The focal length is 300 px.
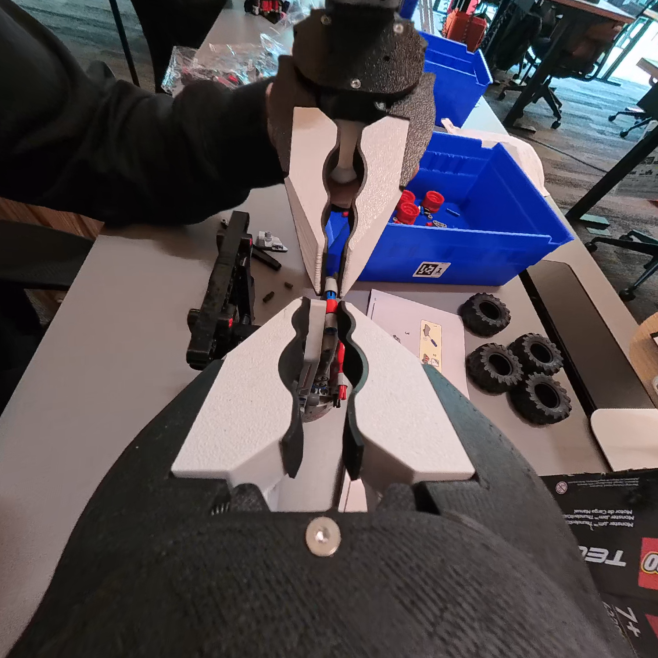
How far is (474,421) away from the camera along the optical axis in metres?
0.075

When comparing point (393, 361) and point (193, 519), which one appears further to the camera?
point (393, 361)

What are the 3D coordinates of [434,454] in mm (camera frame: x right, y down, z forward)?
(24, 28, 67)

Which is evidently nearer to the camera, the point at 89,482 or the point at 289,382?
the point at 289,382

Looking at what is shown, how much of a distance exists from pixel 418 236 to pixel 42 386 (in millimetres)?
380

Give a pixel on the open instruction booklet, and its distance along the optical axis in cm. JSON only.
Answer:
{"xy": [416, 329], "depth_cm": 36.7}

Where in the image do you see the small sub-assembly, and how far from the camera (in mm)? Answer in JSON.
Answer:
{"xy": [323, 371], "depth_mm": 161}

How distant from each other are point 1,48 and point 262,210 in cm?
25.9

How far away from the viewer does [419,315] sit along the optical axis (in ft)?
1.248

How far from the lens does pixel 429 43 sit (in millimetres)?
712

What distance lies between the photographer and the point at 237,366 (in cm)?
9.1

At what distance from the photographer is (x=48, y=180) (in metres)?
0.288

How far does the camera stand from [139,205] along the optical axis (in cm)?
32.5

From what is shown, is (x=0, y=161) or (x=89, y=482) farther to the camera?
(x=0, y=161)

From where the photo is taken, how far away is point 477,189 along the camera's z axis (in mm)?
498

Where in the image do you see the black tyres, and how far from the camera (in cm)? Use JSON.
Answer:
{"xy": [515, 371], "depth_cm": 33.3}

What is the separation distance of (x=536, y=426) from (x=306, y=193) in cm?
34.8

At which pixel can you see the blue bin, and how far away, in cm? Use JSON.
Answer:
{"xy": [466, 252], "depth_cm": 35.7}

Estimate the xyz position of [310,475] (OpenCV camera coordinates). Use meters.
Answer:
(-0.016, 0.128, 0.258)

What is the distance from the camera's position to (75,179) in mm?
296

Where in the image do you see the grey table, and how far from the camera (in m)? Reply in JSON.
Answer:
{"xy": [115, 321], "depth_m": 0.293}

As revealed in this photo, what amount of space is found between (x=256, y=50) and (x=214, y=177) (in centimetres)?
61.5
